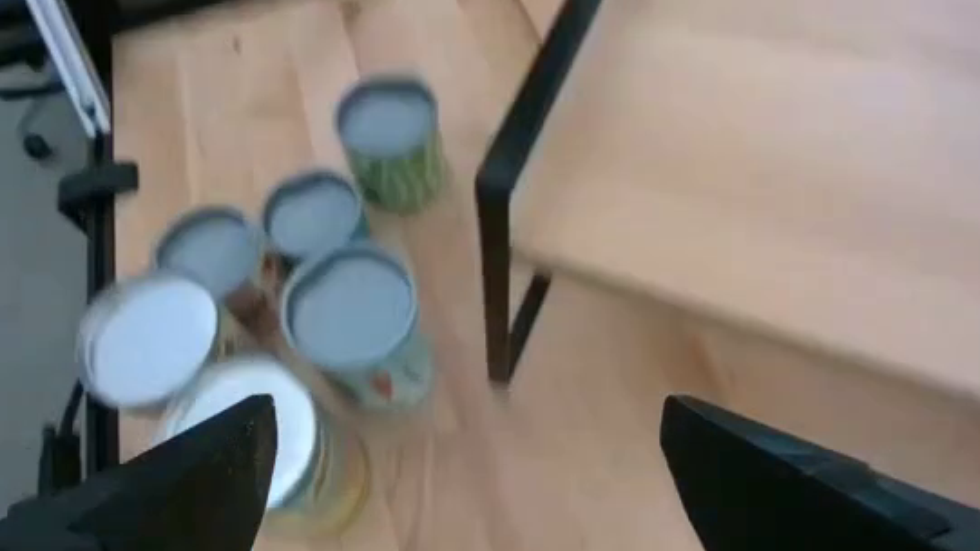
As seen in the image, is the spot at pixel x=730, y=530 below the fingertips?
yes
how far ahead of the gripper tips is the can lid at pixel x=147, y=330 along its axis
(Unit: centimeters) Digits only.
15.3
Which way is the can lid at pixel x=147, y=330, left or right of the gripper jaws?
left
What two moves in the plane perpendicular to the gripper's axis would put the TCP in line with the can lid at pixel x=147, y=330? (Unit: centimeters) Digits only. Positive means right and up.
(-13.7, -4.5)
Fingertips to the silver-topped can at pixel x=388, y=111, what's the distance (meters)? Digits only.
0.292
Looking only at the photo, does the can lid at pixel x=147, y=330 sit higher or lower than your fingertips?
higher
